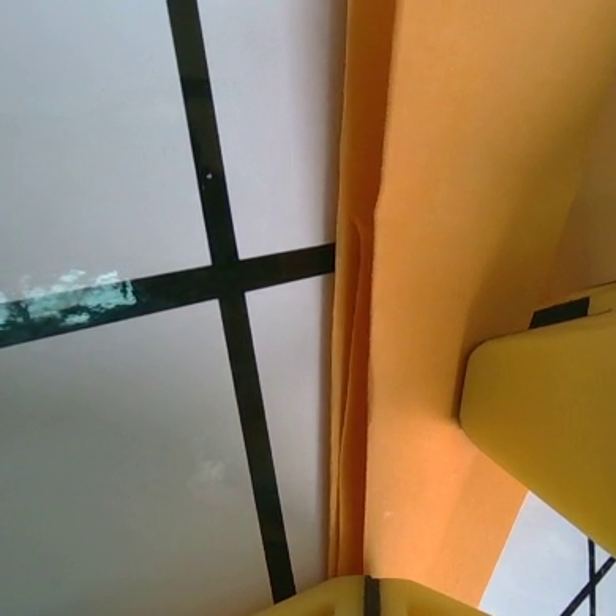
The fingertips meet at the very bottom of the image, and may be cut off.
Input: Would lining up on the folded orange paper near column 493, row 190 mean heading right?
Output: yes
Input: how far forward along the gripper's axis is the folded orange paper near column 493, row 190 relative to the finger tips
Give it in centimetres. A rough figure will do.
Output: roughly 3 centimetres
